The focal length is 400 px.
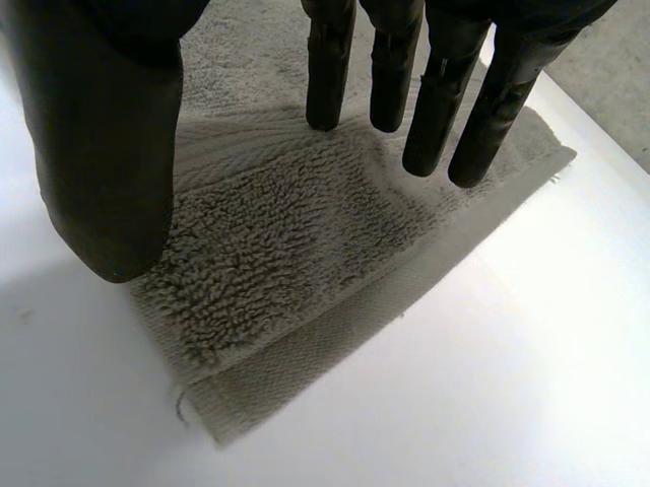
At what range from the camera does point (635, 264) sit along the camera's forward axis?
0.312 m

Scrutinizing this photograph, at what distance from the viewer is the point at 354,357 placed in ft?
0.414

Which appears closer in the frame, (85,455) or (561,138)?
(85,455)

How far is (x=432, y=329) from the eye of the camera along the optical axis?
15.3 centimetres

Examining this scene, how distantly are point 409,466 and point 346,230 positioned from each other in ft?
0.261

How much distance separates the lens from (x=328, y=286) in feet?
0.434

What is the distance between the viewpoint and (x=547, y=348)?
18.8 cm

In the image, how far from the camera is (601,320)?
233 millimetres

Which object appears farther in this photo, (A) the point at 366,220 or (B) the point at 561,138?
(B) the point at 561,138

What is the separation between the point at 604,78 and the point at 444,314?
606mm

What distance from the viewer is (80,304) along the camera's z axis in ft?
0.306

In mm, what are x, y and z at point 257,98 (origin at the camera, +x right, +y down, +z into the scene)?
(-27, -59, 167)

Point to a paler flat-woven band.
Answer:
(335, 356)

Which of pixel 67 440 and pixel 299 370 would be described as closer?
pixel 67 440

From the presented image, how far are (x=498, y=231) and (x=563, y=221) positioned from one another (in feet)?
0.300

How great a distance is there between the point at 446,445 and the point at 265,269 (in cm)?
8.2

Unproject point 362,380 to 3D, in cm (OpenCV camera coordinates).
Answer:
(1.3, 4.3, 12.3)

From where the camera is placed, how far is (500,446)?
0.461 feet
